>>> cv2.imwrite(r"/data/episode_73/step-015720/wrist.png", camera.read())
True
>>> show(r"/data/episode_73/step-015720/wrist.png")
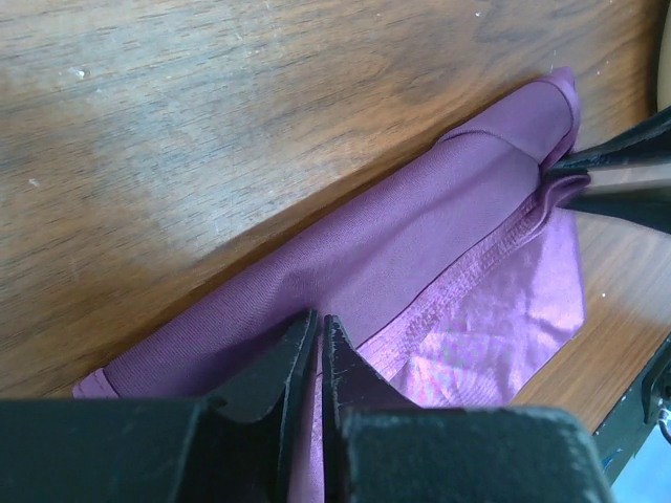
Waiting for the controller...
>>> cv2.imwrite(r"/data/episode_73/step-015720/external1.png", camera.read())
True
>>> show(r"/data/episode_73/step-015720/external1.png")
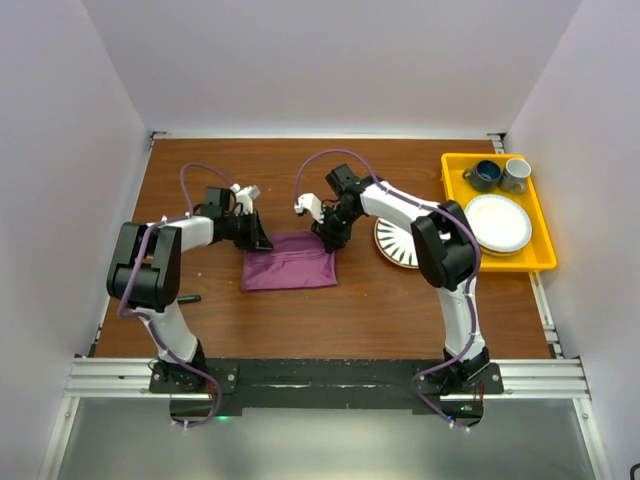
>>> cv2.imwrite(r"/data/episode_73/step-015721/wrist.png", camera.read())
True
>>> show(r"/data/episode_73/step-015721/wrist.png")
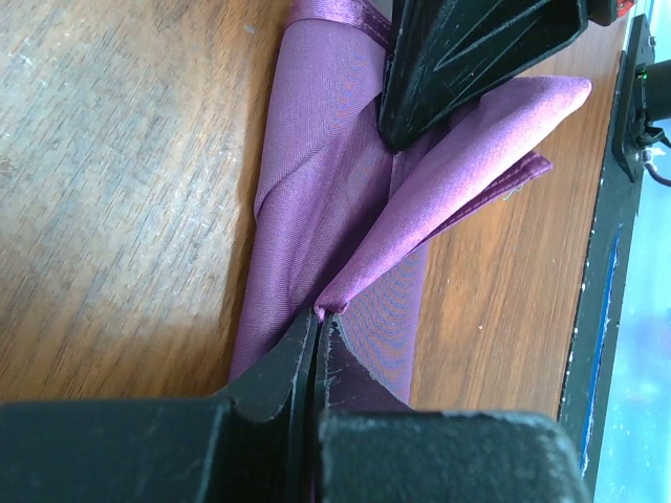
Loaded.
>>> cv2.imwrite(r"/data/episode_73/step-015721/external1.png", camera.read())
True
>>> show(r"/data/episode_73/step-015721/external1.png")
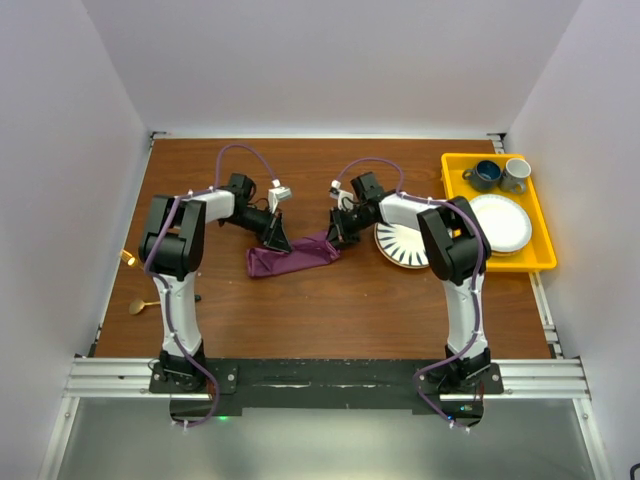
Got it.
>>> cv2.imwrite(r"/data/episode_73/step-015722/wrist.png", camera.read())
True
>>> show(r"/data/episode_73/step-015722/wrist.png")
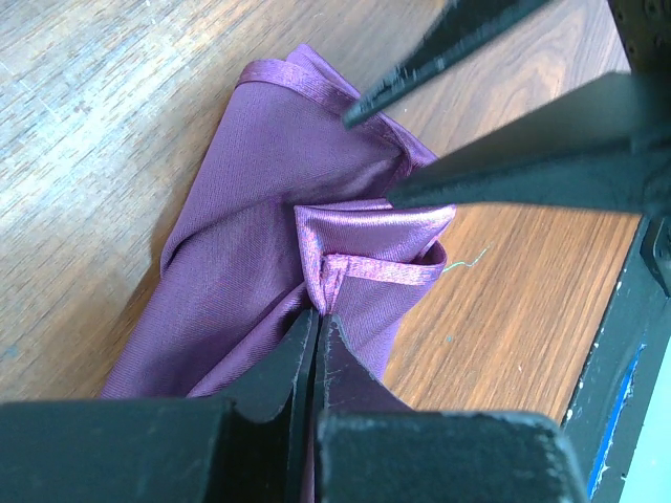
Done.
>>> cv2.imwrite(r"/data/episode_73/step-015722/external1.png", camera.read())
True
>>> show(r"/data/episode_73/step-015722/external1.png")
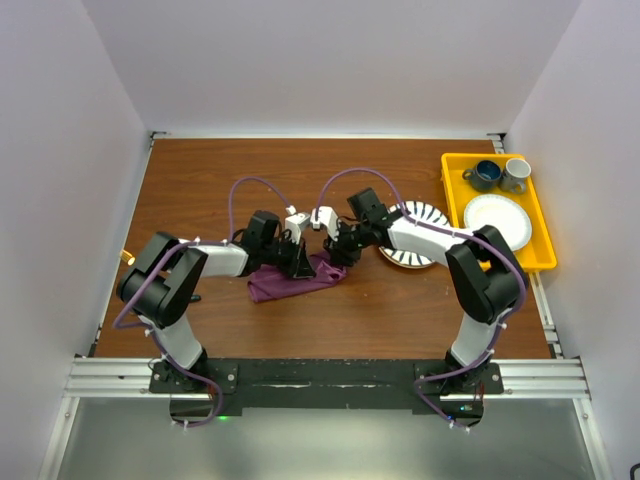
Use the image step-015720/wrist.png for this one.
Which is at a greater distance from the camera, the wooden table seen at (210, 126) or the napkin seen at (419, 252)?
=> napkin
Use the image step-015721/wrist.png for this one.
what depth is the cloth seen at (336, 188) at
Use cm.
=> 15.8
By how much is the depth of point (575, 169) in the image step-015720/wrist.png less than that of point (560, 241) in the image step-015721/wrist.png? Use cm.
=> 12.9
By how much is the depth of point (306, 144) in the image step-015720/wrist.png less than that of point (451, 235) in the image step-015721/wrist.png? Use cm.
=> 8.6
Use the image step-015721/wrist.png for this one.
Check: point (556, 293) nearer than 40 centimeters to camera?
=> yep
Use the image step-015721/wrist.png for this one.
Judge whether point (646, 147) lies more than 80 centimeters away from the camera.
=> nope
